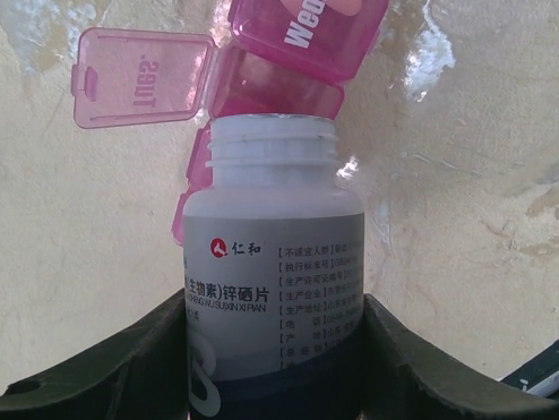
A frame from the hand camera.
Question: What's the camera depth reading for pixel <412, 151> (centimeters)? Format: JSON
Answer: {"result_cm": 16.5}

Question: distance from camera to pixel <269, 412> (centimeters)? Format: JSON
Answer: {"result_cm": 10.6}

Question: Seen from the camera, which is farther off, pixel <57, 188> or pixel <49, 58>? Format: JSON
Answer: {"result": "pixel <57, 188>"}

Question: Kindly provide the distance between pixel <549, 238> and pixel <412, 151>. Answer in centimeters. Format: JSON
Answer: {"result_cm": 7.5}

Question: What's the camera's distance to pixel <433, 173> (centimeters)? Format: JSON
Answer: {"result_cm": 16.9}

Question: distance pixel <49, 58> and pixel <57, 188>
Answer in centimeters. Format: JSON
Answer: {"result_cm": 6.0}

Question: More than 9 cm between the camera and pixel <119, 13>? Format: JSON
Answer: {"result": true}

